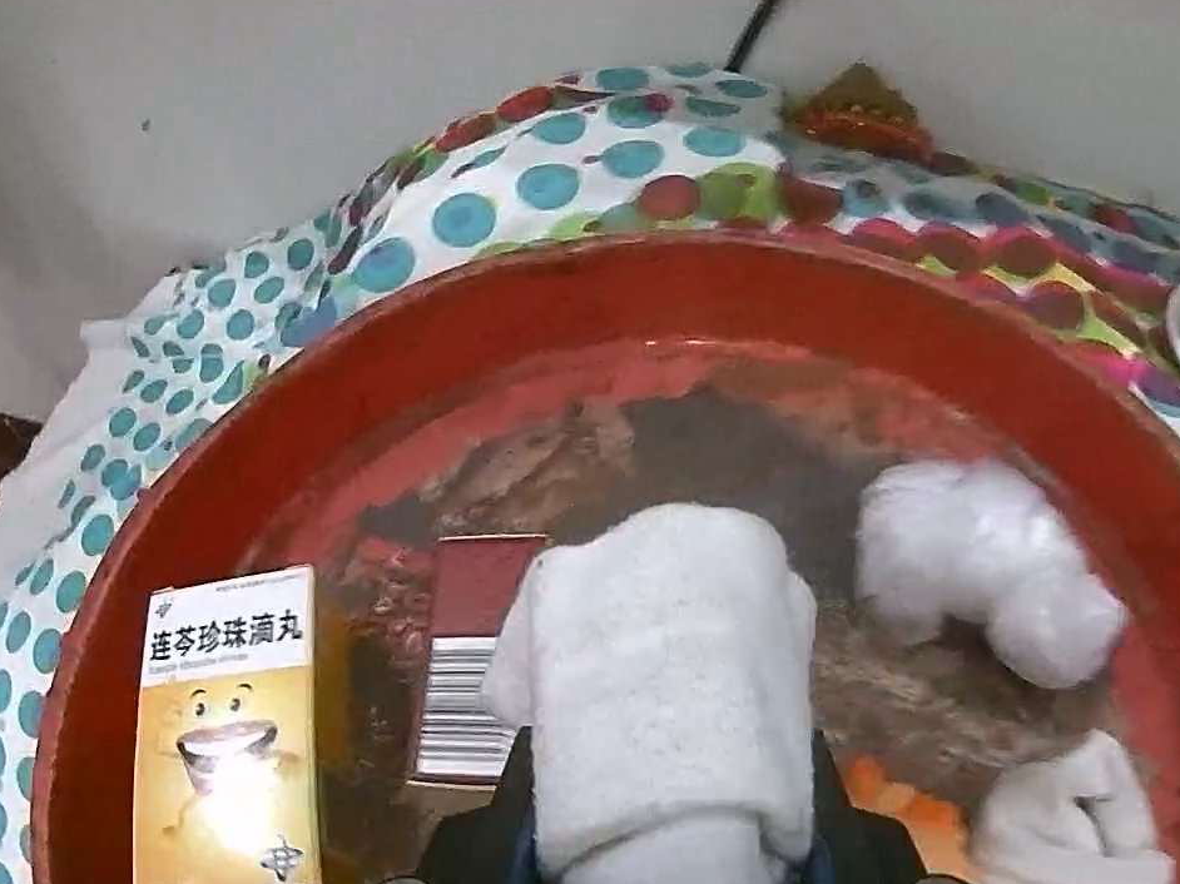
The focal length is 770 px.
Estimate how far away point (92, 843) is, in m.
0.14
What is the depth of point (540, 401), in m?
0.24
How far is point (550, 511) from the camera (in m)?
0.22
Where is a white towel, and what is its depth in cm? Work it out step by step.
Pixel: (658, 652)
Edges: (535, 791), (811, 795)
Apparent span = √((811 - 535)² + (795 - 791)²) = 276 px
True span ≈ 3.6 cm
Depth = focal length × true span / apparent span = 770 × 3.6 / 276 = 10.0 cm
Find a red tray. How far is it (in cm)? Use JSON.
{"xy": [560, 392], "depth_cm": 24.2}
